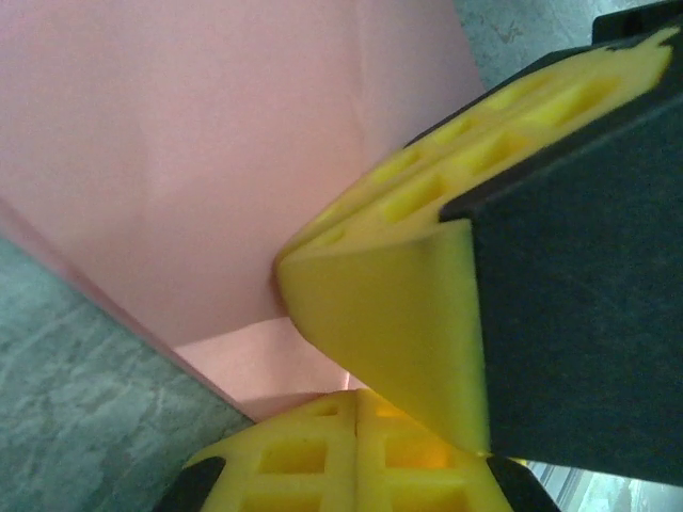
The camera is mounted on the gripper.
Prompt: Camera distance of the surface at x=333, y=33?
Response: 79 millimetres

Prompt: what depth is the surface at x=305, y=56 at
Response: 75 millimetres

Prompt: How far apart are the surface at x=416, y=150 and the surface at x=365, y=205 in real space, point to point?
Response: 19 millimetres

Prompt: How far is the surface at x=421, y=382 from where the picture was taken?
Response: 57 millimetres

